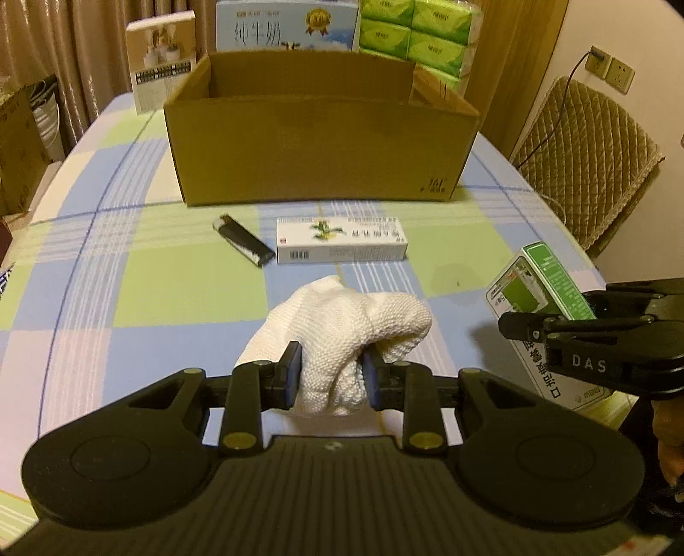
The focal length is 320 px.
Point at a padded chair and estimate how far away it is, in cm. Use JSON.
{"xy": [590, 162], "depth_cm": 63.2}
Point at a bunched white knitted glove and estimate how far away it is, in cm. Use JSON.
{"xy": [350, 317], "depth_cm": 13.9}
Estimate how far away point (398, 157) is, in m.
0.333
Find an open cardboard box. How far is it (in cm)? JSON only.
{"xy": [320, 141], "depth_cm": 30.4}
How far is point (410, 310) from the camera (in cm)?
15.2
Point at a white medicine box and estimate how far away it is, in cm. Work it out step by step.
Position in the image: (342, 239)
Edges: (276, 241), (406, 237)
Apparent size = √((406 − 276)² + (241 − 237)²) = 130 px
Actual size ≈ 12.5 cm
Distance from the camera = focal length × actual size / apparent size = 320 × 12.5 / 130 = 30.8 cm
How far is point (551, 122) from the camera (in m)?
0.725
